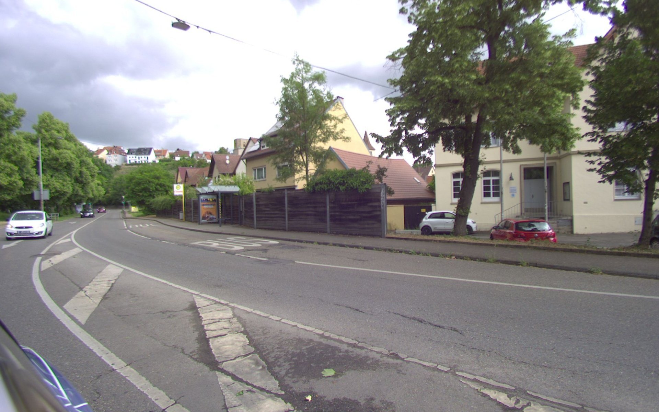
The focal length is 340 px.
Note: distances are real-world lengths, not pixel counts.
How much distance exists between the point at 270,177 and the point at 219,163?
25.2 meters

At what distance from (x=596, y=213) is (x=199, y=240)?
70.3 feet

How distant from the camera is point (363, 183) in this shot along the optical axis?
45.0 feet

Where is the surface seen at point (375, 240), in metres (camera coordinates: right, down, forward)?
(1.90, 1.28, 12.72)

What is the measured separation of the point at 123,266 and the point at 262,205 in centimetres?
1018

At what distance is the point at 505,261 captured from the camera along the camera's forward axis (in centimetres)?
821

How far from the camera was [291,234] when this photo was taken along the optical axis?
53.2 ft

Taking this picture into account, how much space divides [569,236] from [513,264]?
1417 centimetres

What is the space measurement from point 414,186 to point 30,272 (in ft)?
102

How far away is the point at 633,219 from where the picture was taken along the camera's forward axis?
18582 millimetres

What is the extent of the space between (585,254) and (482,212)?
52.3ft

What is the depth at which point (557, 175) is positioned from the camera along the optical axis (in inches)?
869

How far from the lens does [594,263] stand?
737cm

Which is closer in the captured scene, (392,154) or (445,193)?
(392,154)

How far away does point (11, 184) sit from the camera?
110 feet

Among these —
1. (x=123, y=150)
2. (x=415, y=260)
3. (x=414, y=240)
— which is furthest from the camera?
(x=123, y=150)

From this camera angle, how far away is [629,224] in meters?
18.7

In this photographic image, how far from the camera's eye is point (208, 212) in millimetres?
26431

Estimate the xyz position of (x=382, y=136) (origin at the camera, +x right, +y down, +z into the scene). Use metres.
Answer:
(2.58, -2.95, 15.21)

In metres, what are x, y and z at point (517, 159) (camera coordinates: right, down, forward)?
(12.82, -2.91, 22.79)

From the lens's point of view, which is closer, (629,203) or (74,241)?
(74,241)

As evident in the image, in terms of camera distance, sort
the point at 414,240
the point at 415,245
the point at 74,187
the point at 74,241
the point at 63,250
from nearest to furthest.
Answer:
the point at 415,245
the point at 414,240
the point at 63,250
the point at 74,241
the point at 74,187

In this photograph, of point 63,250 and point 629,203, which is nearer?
point 63,250
